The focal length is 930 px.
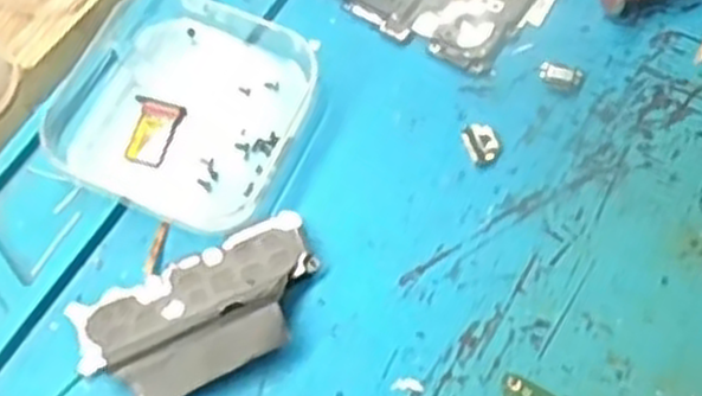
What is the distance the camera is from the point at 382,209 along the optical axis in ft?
0.84

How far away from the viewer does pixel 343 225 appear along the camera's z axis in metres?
0.25

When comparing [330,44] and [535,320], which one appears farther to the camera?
[330,44]

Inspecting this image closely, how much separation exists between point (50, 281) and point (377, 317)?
8.8 centimetres

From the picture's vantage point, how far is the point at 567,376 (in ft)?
0.75

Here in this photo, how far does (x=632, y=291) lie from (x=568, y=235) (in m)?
0.02

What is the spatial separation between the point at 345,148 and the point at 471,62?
0.04 m

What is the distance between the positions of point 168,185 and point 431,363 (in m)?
0.09

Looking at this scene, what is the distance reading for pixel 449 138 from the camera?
0.26 m

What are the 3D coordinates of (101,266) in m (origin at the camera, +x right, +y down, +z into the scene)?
(-0.066, 0.018, 0.258)

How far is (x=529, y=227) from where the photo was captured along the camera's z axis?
0.808ft

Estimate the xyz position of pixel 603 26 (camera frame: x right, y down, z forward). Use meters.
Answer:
(0.076, -0.051, 0.270)

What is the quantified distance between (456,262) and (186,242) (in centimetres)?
7.2

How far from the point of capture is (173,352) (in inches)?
9.38

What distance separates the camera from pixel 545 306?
0.24 m

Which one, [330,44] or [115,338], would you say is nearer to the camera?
[115,338]

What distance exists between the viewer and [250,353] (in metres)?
0.23

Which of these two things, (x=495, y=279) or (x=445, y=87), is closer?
(x=495, y=279)

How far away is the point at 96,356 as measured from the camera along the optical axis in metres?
0.24

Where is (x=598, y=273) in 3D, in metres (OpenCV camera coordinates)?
(0.065, 0.020, 0.238)

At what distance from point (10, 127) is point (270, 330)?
10.9 centimetres
